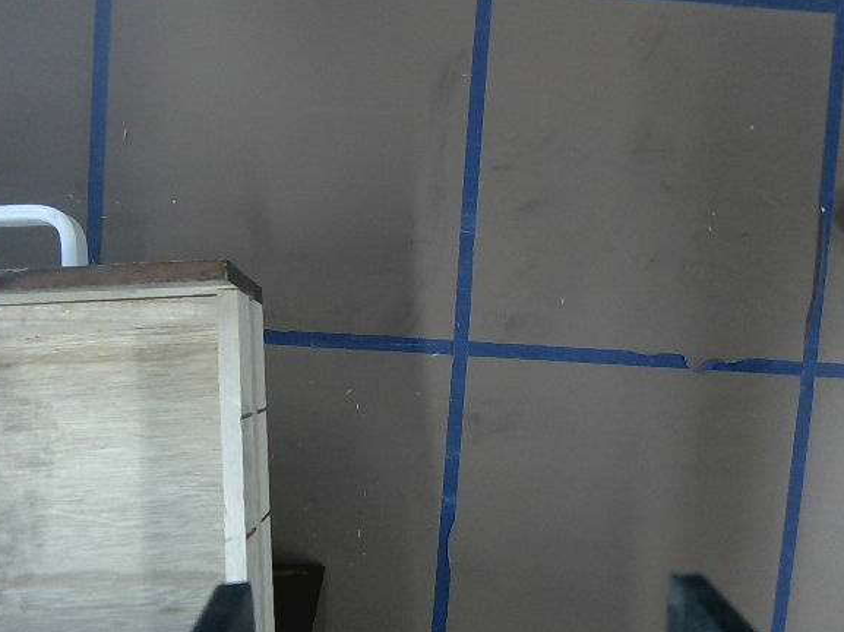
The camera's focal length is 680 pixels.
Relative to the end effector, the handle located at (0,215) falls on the left.
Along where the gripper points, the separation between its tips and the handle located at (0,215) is 16cm.
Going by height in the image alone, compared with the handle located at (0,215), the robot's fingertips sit lower.
